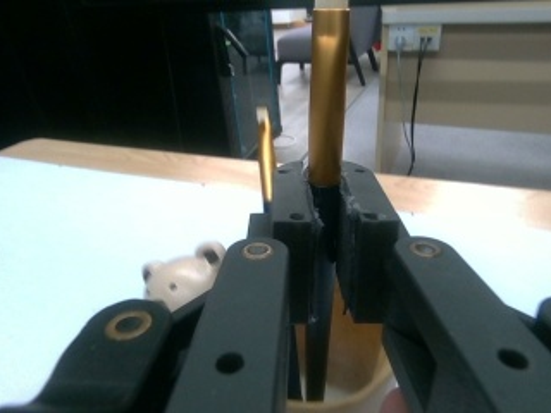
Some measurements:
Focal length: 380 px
Q1. depth of the upright gold pen located at (328, 85)
In cm, please. Leave out the unit.
A1. 9.1

Q2. depth of the spot at (42, 260)
In cm, please. Leave out the unit.
A2. 29.9

Q3. depth of the spot at (204, 98)
In cm, please. Leave out the unit.
A3. 142.9

Q4. depth of the spot at (150, 105)
In cm, please. Leave out the unit.
A4. 140.6

Q5. depth of the spot at (62, 61)
In cm, please. Leave out the unit.
A5. 135.1

Q6. depth of the spot at (484, 104)
In cm, please. Leave out the unit.
A6. 126.6

